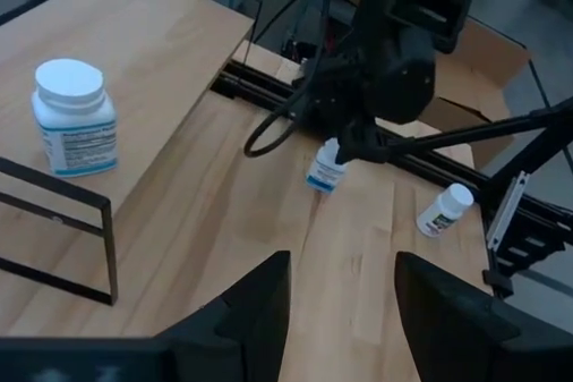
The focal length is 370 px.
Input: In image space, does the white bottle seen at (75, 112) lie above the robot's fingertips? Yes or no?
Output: Yes.
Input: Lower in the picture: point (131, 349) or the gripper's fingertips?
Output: Point (131, 349).
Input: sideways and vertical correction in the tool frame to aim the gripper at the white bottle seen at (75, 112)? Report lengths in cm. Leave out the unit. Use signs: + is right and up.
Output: (-17.6, 3.1)
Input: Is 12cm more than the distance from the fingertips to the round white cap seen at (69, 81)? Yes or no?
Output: No.
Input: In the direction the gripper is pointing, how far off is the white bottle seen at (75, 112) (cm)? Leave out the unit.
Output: 16.1
